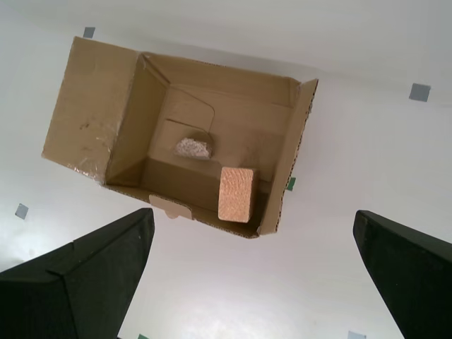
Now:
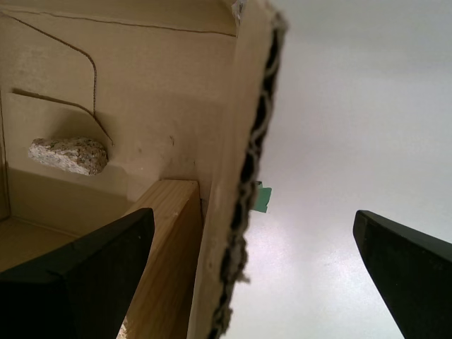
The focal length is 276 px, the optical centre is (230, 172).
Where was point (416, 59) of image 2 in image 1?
[361, 122]
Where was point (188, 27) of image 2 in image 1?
[263, 100]
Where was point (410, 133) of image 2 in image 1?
[362, 153]
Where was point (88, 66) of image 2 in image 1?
[211, 112]
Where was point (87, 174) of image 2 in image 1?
[207, 156]
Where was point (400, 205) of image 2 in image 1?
[360, 187]
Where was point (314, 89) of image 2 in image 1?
[318, 131]
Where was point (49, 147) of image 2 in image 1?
[193, 139]
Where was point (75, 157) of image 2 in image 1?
[205, 145]
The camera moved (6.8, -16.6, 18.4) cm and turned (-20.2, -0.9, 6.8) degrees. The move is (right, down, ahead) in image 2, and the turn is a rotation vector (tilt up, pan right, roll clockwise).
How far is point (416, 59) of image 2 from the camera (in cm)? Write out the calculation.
Same point in image 1: (361, 122)
Lens distortion: small
With the camera's turn undone = (361, 122) rotated by (20.2, 0.9, -6.8) degrees = (373, -10)
Disparity in y = -10 - 59 = -69 px
Pixels from centre = -10 - 172 = -182 px
Depth = (focal length * move down - pixels from centre * move ahead) / disparity = (276 * (-16.6) - (-182) * 18.4) / (-69) = (-4581.6 - (-3348.8)) / (-69) = -1232.8 / (-69) = 17.9 cm
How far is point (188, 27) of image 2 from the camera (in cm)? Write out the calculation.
Same point in image 1: (263, 100)
Lens distortion: small
With the camera's turn undone = (263, 100) rotated by (20.2, 0.9, -6.8) degrees = (257, -25)
Disparity in x = 257 - 188 = 69 px
Pixels from centre = 257 - 230 = 27 px
Depth = (focal length * move right - pixels from centre * move ahead) / disparity = (276 * 6.8 - 27 * 18.4) / 69 = (1876.8 - 496.8) / 69 = 1380 / 69 = 20.0 cm
